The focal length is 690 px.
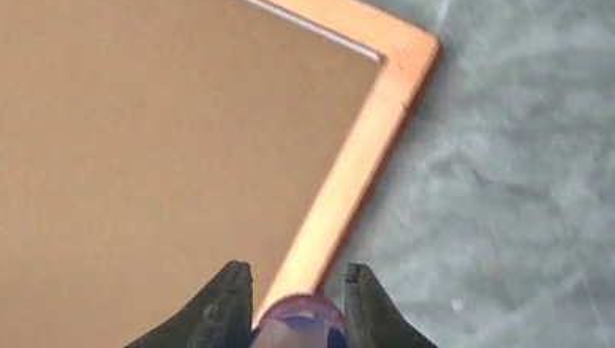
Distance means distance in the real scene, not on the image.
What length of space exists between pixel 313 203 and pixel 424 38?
0.238 feet

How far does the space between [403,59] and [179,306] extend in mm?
129

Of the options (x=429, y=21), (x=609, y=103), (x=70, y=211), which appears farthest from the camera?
(x=70, y=211)

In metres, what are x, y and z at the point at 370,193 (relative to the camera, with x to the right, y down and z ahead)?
(0.025, 0.008, 0.263)

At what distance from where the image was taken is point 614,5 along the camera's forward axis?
246mm

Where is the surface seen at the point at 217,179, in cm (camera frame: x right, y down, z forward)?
(-3.5, 0.2, 27.0)

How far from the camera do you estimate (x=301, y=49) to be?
26.5cm

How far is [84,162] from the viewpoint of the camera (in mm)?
288

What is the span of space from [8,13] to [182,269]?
14.2 centimetres

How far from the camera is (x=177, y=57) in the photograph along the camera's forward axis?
0.281 m

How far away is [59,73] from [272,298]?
135mm

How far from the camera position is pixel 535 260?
24.5cm

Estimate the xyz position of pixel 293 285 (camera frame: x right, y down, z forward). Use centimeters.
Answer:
(-0.5, 4.2, 25.6)

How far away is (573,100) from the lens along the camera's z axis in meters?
0.246

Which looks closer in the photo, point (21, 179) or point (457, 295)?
point (457, 295)

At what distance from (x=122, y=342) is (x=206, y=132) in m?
0.091

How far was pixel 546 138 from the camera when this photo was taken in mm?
248

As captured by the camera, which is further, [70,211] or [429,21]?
[70,211]

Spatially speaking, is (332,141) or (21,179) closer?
(332,141)

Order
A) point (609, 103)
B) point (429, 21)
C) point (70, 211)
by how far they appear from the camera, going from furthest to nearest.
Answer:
point (70, 211) > point (429, 21) > point (609, 103)

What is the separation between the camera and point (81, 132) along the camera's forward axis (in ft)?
0.952

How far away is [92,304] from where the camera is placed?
0.280m

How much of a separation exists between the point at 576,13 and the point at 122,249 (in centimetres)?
19.7
